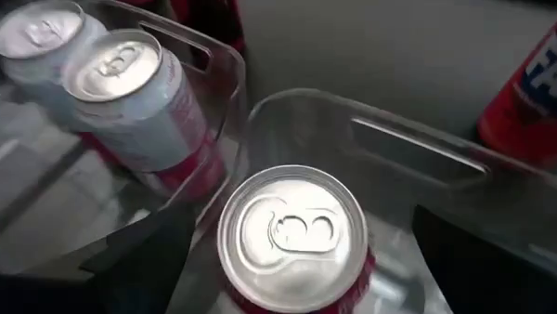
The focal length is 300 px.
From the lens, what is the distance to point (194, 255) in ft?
0.774

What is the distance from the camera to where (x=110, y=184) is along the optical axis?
0.899 ft

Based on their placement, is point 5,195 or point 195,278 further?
point 5,195

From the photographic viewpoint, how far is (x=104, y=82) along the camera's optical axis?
0.526ft

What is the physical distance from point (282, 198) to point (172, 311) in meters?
0.150

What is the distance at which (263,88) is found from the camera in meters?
0.326

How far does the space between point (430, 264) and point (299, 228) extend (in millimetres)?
49

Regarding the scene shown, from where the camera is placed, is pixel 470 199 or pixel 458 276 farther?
pixel 470 199

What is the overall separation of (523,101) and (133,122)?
0.838ft

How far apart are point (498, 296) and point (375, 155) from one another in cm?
21.3

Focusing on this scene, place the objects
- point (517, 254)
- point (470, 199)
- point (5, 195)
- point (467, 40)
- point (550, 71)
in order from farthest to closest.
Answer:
point (467, 40), point (5, 195), point (470, 199), point (550, 71), point (517, 254)

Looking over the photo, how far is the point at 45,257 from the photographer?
243 millimetres

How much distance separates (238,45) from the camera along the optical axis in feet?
1.136

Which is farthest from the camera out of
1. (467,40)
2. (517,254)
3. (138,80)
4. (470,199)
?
(467,40)

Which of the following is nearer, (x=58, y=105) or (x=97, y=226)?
(x=58, y=105)

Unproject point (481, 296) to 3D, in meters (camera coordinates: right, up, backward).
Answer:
(0.052, -0.036, -0.076)

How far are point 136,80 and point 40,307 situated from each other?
0.137m

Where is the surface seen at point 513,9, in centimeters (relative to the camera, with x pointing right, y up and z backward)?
(28.7, 17.9, -36.6)

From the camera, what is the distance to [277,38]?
36.3cm

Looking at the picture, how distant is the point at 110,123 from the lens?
159mm

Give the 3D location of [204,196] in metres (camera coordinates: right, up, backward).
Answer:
(-0.063, -0.033, -0.256)

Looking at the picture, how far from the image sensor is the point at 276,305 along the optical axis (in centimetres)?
10.8

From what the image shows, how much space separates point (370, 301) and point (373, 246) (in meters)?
0.039
